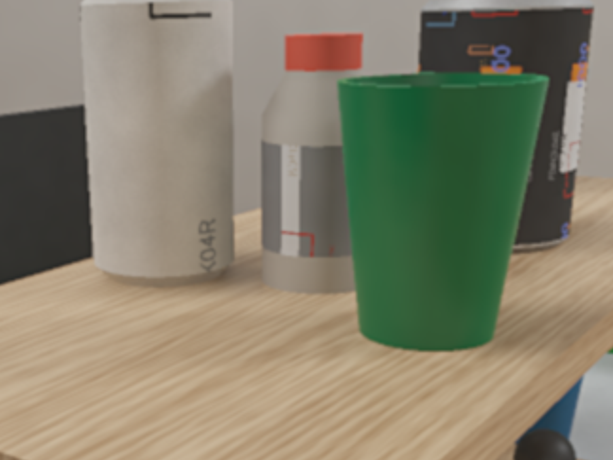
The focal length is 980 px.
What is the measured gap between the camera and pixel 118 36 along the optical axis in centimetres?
37.7

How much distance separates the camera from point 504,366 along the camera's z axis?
31.4 centimetres

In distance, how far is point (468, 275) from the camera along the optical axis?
12.55 inches

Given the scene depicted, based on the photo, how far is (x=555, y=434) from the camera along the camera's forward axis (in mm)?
655
